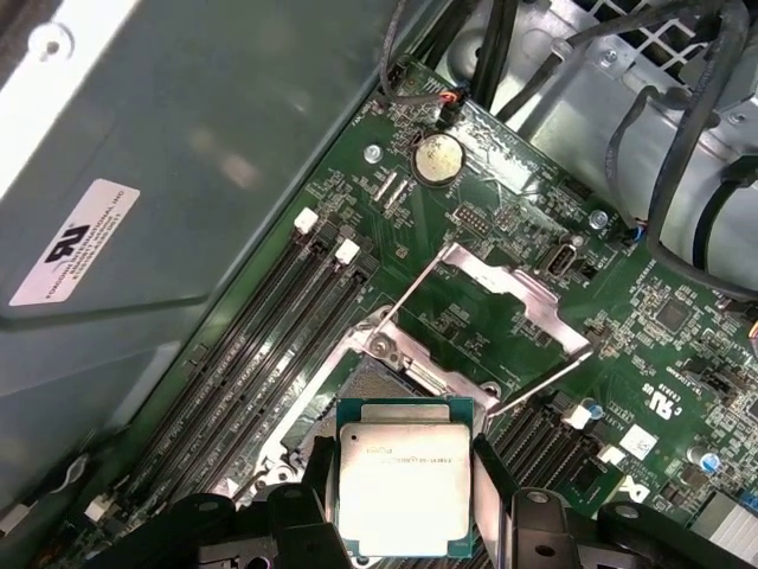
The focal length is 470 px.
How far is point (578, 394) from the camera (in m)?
0.21
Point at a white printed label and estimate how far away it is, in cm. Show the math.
Position in the image: (69, 255)
Opposite edges: (36, 303), (118, 185)
Size in pixels = sqrt((118 - 36)^2 + (303 - 185)^2) = 144 px
Real size: about 3.0 cm
Distance from the camera = focal length * real size / size in pixels = 470 * 3.0 / 144 = 9.8 cm
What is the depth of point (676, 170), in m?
0.15
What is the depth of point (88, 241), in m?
0.10
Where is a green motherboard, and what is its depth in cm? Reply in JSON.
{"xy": [667, 378], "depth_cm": 20.6}
